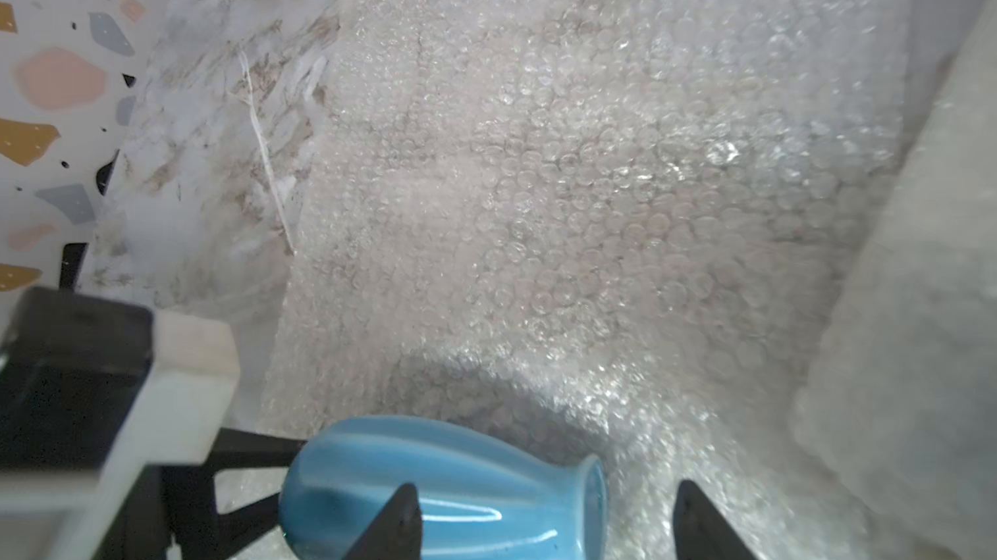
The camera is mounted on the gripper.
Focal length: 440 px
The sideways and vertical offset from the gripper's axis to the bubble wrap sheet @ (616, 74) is 3.0 cm right and 6.6 cm up.
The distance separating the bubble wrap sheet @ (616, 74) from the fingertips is 17.5 cm.
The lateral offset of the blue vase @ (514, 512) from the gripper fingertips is 1.2 cm left.
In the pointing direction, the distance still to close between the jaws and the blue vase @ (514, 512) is 3.5 cm.
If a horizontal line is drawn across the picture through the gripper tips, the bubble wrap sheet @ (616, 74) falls above it.
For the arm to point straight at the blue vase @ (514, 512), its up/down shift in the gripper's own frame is 5.2 cm down.
